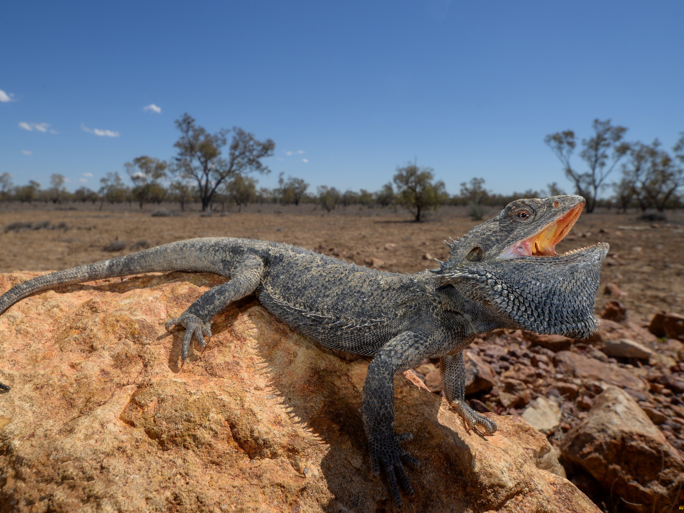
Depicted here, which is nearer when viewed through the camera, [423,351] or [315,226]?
[423,351]

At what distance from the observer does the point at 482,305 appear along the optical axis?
6.93 ft

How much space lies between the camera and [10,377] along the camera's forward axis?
1993 mm

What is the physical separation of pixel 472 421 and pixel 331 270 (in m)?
1.46

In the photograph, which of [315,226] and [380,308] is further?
[315,226]

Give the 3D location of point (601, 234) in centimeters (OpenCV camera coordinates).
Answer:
(1016, -88, 1438)

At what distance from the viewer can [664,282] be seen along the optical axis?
751 centimetres

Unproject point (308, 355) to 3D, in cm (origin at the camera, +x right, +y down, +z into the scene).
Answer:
(-24, 71, 250)

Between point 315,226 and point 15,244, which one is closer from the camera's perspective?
point 15,244

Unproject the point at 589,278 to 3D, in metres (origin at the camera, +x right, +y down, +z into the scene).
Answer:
(1.34, 0.12, 1.99)

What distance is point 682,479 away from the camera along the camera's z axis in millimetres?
2264

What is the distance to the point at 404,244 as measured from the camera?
1231 centimetres

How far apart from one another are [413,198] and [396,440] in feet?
75.4

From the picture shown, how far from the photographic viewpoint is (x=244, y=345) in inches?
98.0

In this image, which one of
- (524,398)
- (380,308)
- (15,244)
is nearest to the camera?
(380,308)

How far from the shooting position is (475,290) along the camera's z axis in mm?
2014

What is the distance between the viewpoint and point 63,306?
273cm

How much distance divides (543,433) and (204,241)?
3.49 metres

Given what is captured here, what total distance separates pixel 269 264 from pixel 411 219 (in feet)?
78.0

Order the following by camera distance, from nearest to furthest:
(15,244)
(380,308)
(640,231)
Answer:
(380,308) < (15,244) < (640,231)

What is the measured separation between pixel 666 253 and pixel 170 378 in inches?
520

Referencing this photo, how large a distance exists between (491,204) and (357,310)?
51.5m

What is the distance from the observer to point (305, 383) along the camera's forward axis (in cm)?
228
